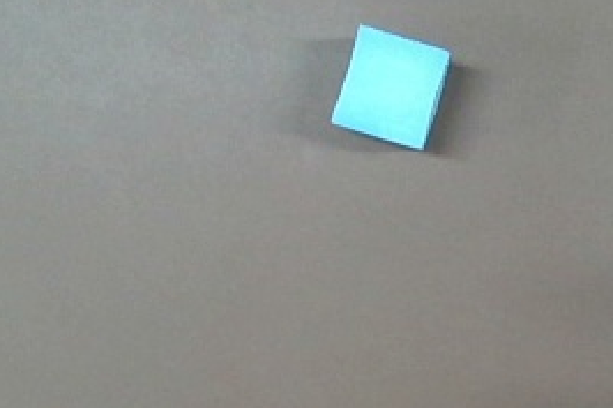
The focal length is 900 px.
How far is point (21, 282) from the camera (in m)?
0.627
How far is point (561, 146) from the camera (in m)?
0.603
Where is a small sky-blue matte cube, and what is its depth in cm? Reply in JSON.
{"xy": [395, 79], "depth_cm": 53.6}
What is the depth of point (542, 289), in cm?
61.9
